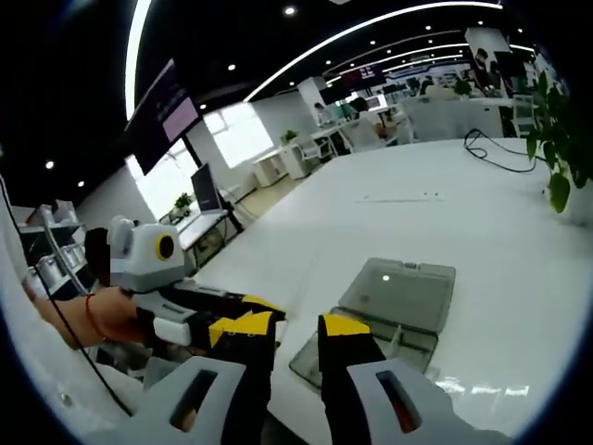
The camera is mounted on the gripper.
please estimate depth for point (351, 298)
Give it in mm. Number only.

284

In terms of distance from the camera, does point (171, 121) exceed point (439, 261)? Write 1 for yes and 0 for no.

1

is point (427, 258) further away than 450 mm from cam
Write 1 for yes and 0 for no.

0

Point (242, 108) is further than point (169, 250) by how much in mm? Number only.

4761

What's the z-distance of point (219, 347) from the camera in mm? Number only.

58

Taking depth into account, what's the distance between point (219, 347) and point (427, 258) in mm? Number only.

363

